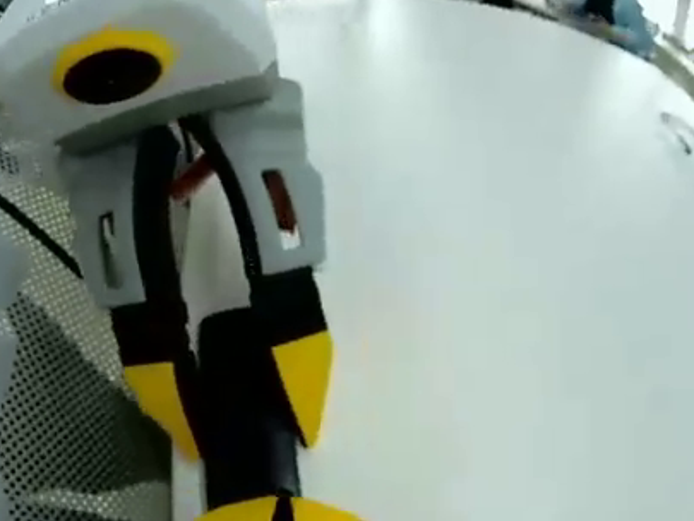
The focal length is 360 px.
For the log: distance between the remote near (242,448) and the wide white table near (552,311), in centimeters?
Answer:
about 16.6 centimeters
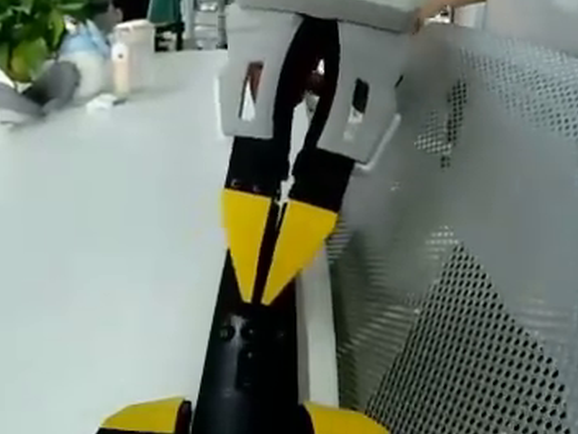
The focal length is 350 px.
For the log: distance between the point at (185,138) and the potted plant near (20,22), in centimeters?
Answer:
about 41.9 centimeters
